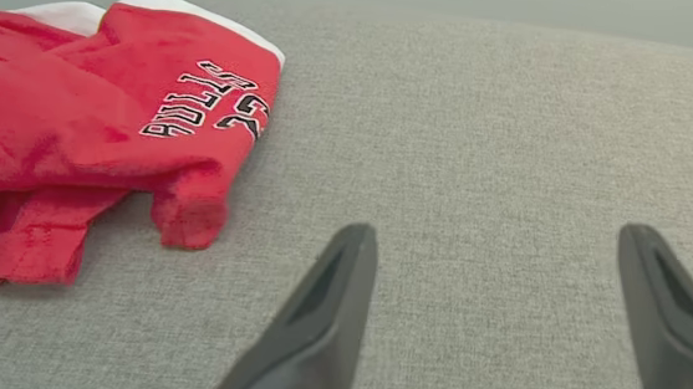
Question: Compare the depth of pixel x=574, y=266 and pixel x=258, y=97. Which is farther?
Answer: Pixel x=258, y=97.

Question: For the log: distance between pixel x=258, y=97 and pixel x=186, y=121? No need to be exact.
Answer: ~0.04 metres.

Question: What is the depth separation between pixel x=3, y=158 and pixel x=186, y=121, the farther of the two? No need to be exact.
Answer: ~0.05 metres.

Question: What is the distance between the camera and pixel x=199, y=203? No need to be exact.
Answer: ~0.24 metres.

